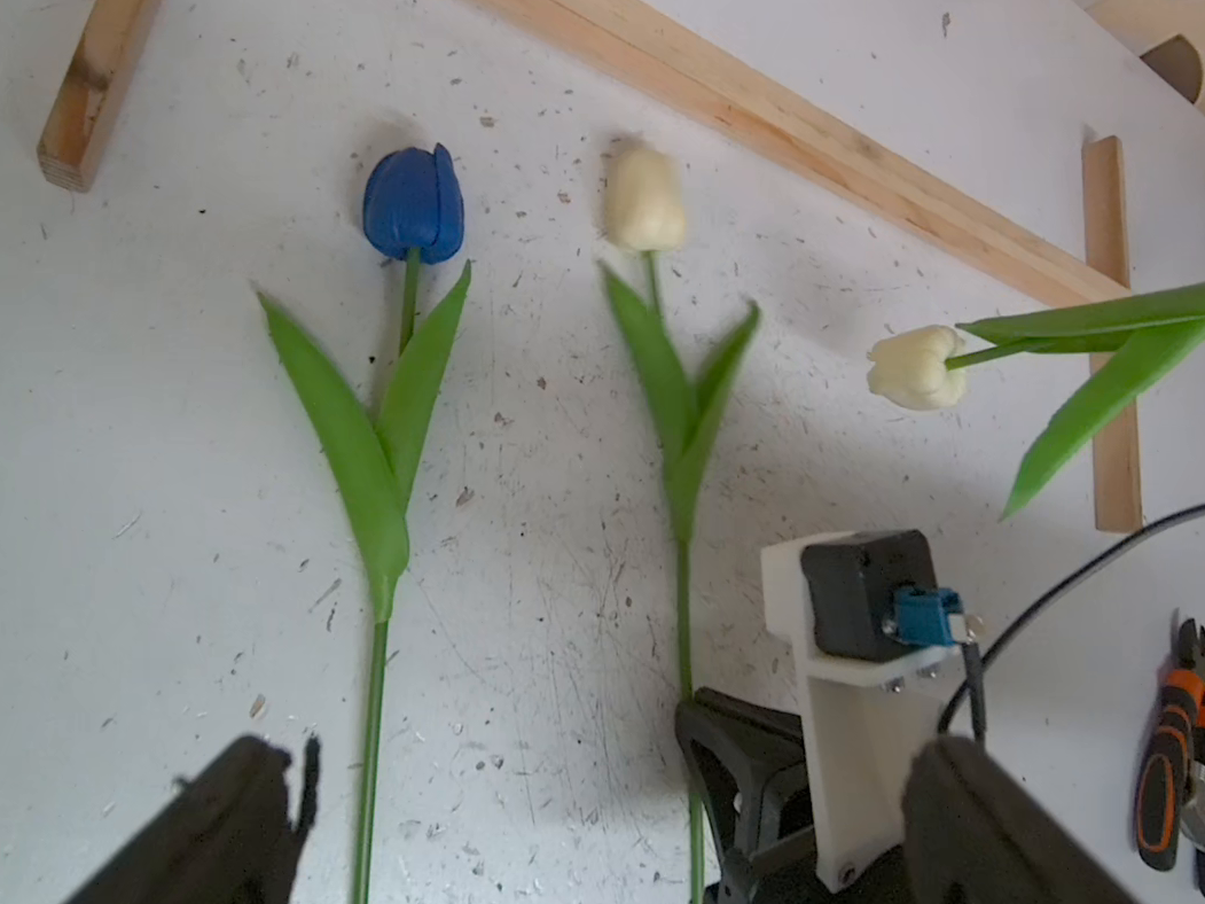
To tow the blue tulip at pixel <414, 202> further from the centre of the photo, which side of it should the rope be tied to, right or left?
left
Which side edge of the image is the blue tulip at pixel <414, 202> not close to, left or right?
right
